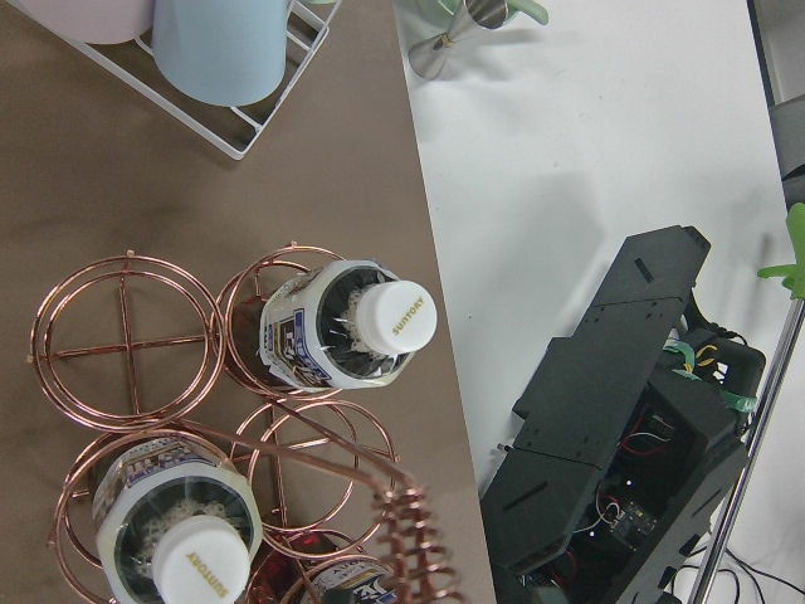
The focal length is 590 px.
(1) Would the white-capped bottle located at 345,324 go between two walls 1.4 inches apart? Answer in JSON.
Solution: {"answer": false}
